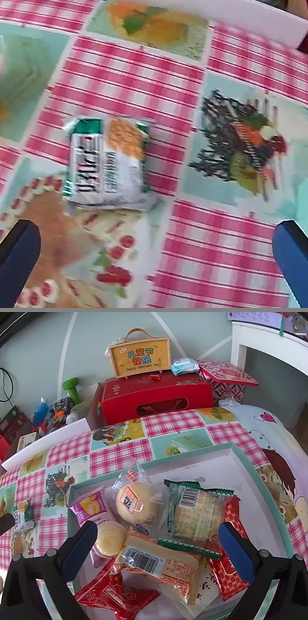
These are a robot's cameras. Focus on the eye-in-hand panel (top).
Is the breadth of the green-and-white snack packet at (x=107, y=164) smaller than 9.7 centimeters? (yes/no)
Yes.
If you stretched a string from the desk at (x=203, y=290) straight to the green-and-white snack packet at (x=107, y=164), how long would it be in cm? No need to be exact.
About 11 centimeters.
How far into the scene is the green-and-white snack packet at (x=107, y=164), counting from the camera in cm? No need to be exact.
About 19 centimeters.
